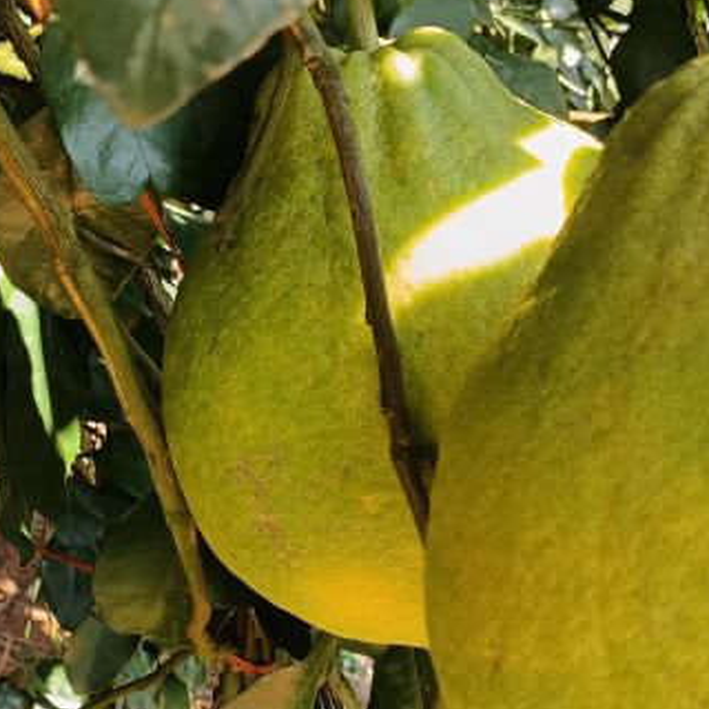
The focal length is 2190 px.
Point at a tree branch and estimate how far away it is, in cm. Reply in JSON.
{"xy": [32, 191], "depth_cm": 71.5}
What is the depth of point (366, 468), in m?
0.619
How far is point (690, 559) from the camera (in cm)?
48.3
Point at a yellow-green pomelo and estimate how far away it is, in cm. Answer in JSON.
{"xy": [315, 333], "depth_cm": 63.3}
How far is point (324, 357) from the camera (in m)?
0.629
